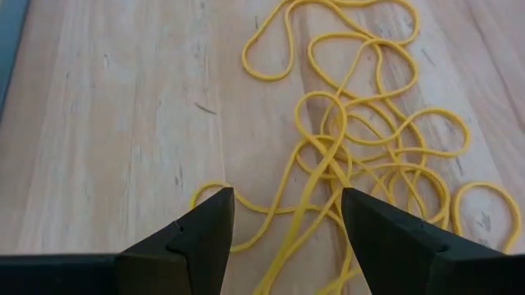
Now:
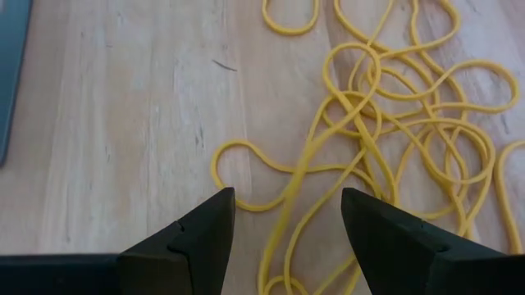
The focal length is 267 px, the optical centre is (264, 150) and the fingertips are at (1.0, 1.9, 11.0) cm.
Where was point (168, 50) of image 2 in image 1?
[152, 92]
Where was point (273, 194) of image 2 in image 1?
[251, 234]
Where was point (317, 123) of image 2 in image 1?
[291, 165]
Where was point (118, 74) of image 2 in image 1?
[102, 114]
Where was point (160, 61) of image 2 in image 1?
[143, 102]
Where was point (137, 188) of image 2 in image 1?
[115, 228]
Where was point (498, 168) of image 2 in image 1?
[454, 207]
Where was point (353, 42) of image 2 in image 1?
[325, 89]
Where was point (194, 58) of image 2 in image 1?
[176, 100]
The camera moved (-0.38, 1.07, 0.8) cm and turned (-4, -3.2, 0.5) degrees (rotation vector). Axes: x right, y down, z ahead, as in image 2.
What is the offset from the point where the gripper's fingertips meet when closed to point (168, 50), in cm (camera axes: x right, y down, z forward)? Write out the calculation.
Match in image 1: (152, 92)
Lens distortion: small
Corrected for the turn = (152, 92) rotated by (4, 3.2, -0.5) degrees = (167, 75)
Shift in y = 75 - 50 = 25 px
Pixels from centre = 75 - 150 = -75 px
Depth = (focal length × move down - pixels from centre × move ahead) / shift = (267 × 1.07 - (-75) × 0.8) / 25 = (285.69 - (-60)) / 25 = 345.69 / 25 = 13.8 cm
Right of the camera = (x - centre x) × depth / focal length = (168 - 264) × 13.8 / 267 = -5.0 cm
Down from the camera = (y - centre y) × depth / focal length = (50 - 150) × 13.8 / 267 = -5.2 cm
Offset = (right, down, depth) - fingertips = (-5.0, -5.2, 13.8) - (1.0, 1.9, 11.0) = (-6.0, -7.1, 2.8) cm
Is that point where the fingertips would close? no
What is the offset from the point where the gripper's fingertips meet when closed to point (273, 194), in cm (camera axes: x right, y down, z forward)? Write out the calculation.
Match in image 1: (251, 234)
Lens distortion: small
Corrected for the turn = (251, 234) rotated by (4, 3.2, -0.5) degrees = (267, 214)
Shift in y = 214 - 194 = 20 px
Pixels from centre = 214 - 150 = 64 px
Depth = (focal length × move down - pixels from centre × move ahead) / shift = (267 × 1.07 - 64 × 0.8) / 20 = (285.69 - 51.2) / 20 = 234.49 / 20 = 11.7 cm
Right of the camera = (x - centre x) × depth / focal length = (273 - 264) × 11.7 / 267 = 0.4 cm
Down from the camera = (y - centre y) × depth / focal length = (194 - 150) × 11.7 / 267 = 1.9 cm
Offset = (right, down, depth) - fingertips = (0.4, 1.9, 11.7) - (1.0, 1.9, 11.0) = (-0.6, 0.0, 0.7) cm
Is that point where the fingertips would close? maybe
